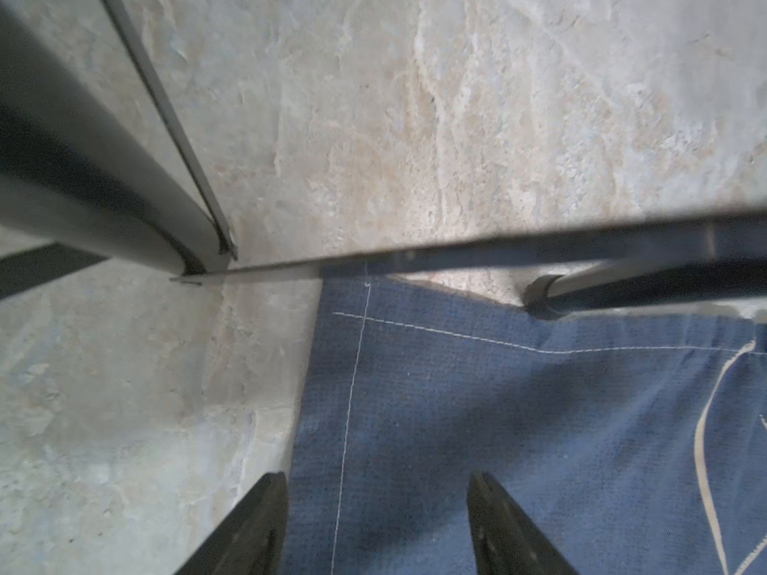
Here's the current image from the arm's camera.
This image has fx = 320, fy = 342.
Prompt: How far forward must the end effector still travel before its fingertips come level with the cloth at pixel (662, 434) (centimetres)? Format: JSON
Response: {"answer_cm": 5.6}

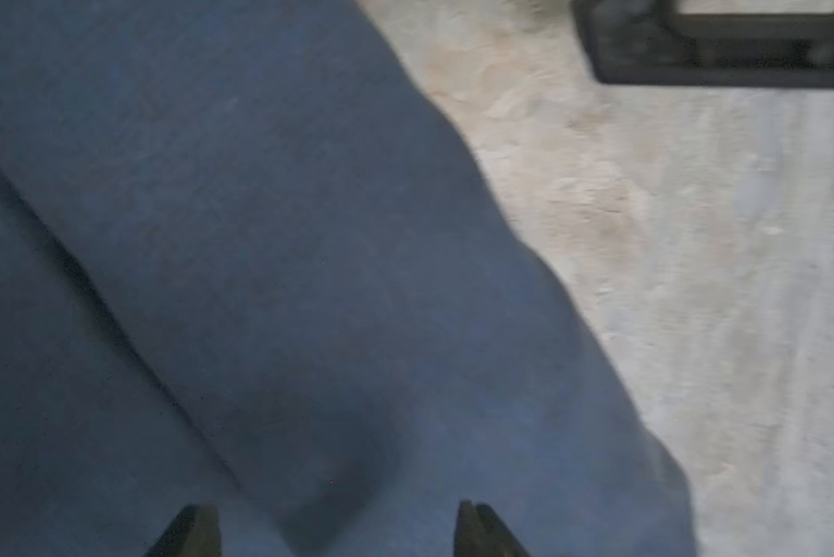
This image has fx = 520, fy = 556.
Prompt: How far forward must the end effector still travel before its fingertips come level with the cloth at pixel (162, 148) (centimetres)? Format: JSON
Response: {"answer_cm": 5.0}

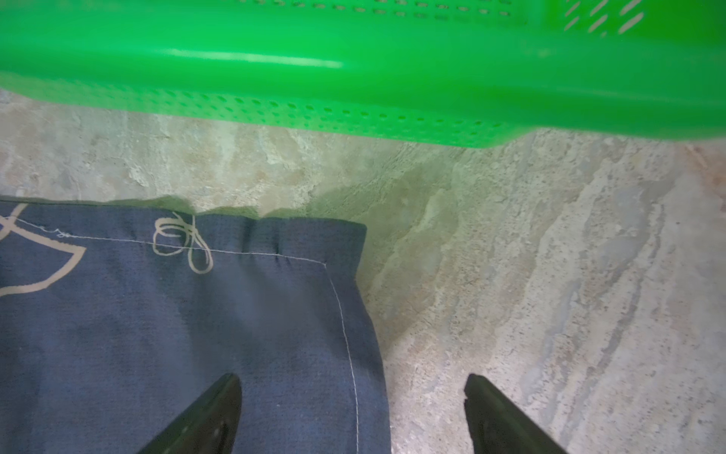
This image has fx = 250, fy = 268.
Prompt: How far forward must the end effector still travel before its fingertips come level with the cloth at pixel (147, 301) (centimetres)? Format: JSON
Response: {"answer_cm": 5.0}

